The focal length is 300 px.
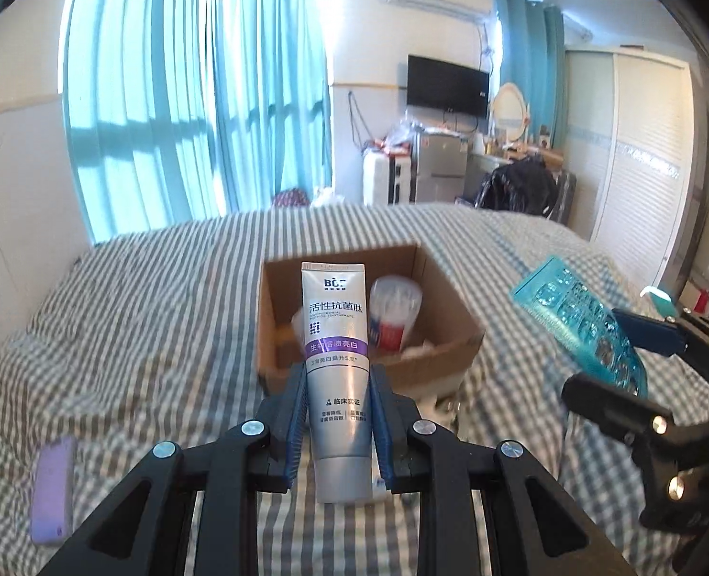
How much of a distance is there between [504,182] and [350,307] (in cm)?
149.9

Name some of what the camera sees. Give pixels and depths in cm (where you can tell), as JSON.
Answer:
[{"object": "lilac flat case", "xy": [53, 492]}, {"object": "silver toothpaste tube", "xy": [337, 353], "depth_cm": 11.2}, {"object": "wall television", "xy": [448, 85], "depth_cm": 182.1}, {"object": "grey-and-white checked bedcover", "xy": [132, 344], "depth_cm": 35.2}, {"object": "blister pack", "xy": [582, 325]}, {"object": "open cardboard box", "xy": [448, 348], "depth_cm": 25.4}]

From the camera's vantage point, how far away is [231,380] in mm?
338

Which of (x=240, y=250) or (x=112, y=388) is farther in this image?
(x=240, y=250)

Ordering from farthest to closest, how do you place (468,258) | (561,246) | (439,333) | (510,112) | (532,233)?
(510,112), (532,233), (561,246), (468,258), (439,333)

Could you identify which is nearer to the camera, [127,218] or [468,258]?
[468,258]

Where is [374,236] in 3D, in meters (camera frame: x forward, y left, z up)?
(0.605, -0.042, 0.108)

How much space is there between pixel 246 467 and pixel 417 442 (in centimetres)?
4.7

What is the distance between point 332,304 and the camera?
129 mm

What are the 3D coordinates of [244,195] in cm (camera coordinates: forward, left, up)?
(223.7, 90.3, 77.1)

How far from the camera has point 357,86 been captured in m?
1.844

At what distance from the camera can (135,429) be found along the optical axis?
250mm

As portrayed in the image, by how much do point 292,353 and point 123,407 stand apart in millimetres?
244

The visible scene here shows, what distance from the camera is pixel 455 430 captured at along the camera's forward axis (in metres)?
0.282

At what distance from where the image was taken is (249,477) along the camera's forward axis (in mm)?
60

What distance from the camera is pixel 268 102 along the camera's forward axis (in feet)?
6.194

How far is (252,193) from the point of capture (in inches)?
88.73

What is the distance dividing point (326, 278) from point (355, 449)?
7.7cm
